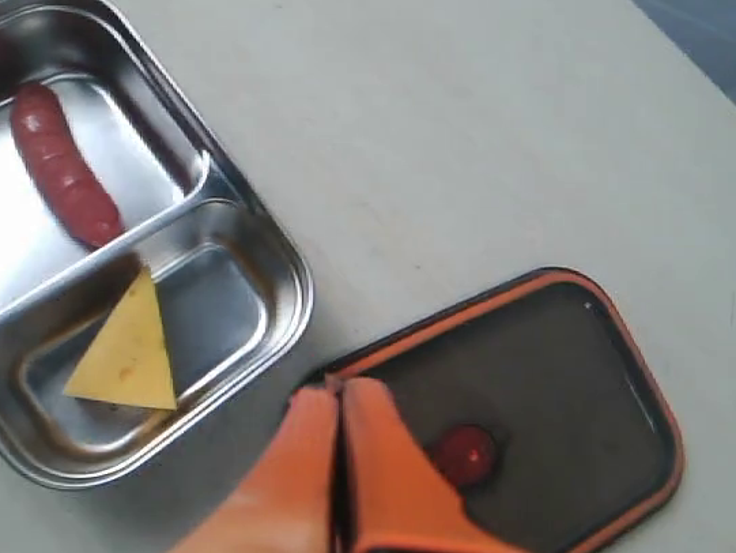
Q1. How much farther into the scene does the point at (570, 170) lie than the point at (46, 440)? Measure in mm.
A1. 138 mm

Q2. The point at (192, 206) is it farther from camera than the point at (280, 71)?
A2. Nope

Q3. Work out how far the point at (144, 267) is from the camera's viewpoint. Measure in mm.
A3. 325 mm

